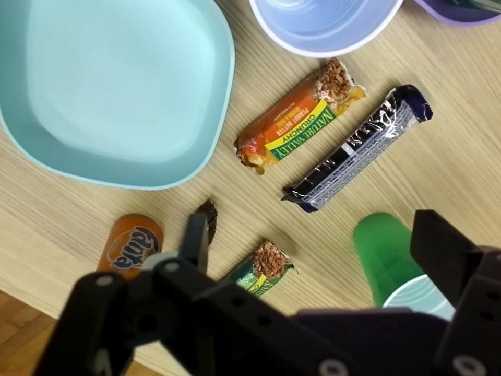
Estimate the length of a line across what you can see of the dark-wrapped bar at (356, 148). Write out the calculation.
Physical size ≈ 15.7 cm
Edges: (291, 202), (423, 94)
Apparent size = √((423 − 291)² + (202 − 94)²) = 171 px
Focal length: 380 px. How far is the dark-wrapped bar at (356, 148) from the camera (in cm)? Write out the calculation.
Depth = focal length × physical size / apparent size = 380 × 15.7 / 171 = 34.9 cm
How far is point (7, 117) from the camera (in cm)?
31.7
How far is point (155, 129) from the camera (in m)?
0.36
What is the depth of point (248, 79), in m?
0.35
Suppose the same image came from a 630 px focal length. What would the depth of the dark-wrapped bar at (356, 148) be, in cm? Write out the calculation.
Depth = focal length × physical size / apparent size = 630 × 15.7 / 171 = 57.8 cm
